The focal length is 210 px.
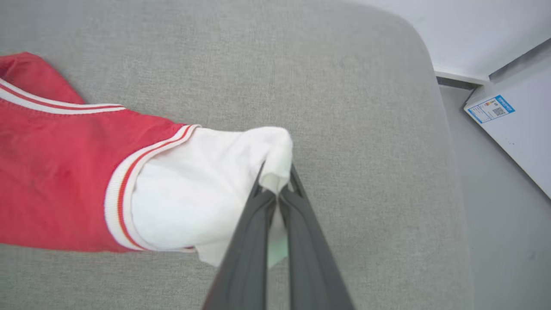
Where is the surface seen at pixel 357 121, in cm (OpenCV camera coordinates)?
(10.1, -3.9, 25.6)

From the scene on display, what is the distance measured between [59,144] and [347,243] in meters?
0.29

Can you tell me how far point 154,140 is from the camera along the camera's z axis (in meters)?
0.19

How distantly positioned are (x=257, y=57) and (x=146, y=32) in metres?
0.14

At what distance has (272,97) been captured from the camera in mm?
245

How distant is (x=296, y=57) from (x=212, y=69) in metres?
0.11

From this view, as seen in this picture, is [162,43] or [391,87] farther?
[391,87]

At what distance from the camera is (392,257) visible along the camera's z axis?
22.0 cm

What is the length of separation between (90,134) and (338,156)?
24.6 centimetres

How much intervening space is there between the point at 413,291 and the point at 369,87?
243mm

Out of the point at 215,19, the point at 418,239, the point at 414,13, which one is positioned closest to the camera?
the point at 418,239

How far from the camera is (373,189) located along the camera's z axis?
235 millimetres

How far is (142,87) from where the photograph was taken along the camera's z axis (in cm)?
22.4

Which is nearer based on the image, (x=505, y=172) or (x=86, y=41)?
(x=86, y=41)

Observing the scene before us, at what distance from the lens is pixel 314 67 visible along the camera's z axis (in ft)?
0.88

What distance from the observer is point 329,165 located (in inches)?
9.19

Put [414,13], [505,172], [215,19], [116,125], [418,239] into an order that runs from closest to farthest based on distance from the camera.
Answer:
[116,125], [418,239], [215,19], [414,13], [505,172]

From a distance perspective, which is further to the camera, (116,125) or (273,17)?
(273,17)

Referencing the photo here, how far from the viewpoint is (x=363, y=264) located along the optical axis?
213mm

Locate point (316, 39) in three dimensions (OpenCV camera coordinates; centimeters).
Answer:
(5.8, -15.5, 28.7)

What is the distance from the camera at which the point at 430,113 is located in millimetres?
287

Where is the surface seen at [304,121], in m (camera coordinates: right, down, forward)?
(0.035, -0.036, 0.243)

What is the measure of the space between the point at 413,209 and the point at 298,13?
30.2cm
